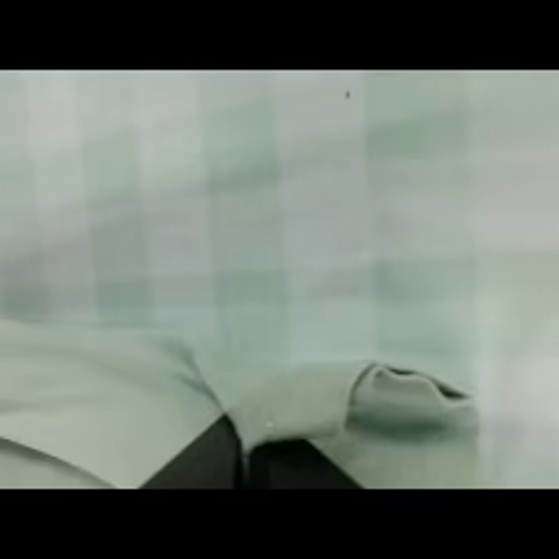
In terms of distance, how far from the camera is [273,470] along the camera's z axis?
14.8 centimetres

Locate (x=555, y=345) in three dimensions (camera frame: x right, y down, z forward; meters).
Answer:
(0.113, 0.013, 0.208)

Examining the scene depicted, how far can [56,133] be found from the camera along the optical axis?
0.32m

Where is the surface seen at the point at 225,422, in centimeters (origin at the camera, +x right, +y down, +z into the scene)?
(-0.5, 3.5, 17.6)

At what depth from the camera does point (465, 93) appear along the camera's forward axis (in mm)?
212

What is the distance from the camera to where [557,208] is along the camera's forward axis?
0.661ft

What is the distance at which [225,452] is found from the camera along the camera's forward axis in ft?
0.50

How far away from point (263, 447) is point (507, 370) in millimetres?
109

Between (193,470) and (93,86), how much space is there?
237 millimetres

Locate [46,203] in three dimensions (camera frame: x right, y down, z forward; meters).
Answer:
(-0.114, -0.062, 0.332)

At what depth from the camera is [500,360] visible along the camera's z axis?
0.22 meters

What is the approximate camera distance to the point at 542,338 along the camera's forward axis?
210mm

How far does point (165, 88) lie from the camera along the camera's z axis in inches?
11.05

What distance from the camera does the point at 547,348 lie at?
209mm
